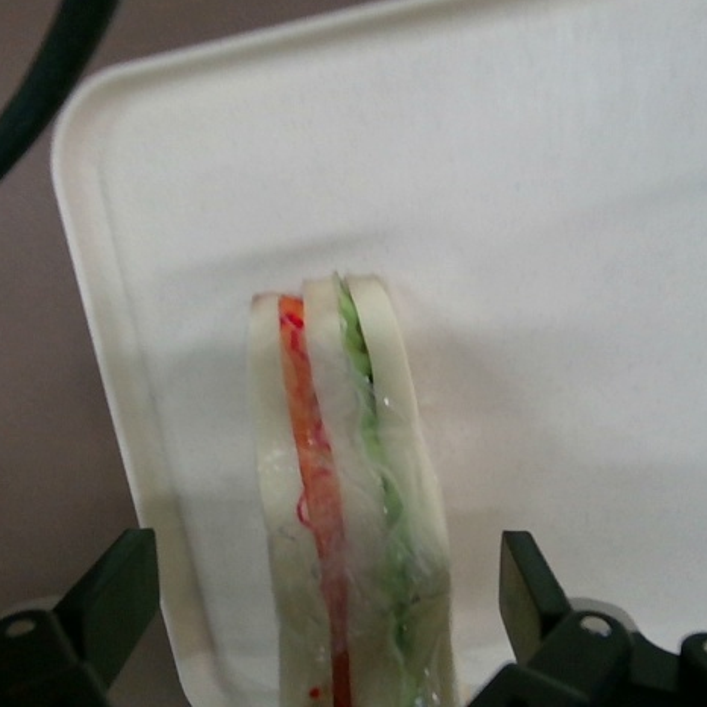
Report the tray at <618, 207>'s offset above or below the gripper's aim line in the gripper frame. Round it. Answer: Move the gripper 9 centimetres up.
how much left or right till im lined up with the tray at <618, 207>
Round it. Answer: I'd say 9 centimetres right.
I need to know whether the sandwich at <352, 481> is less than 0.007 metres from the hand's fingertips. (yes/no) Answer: no
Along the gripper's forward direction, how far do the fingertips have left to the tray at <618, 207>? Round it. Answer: Approx. 4 centimetres.
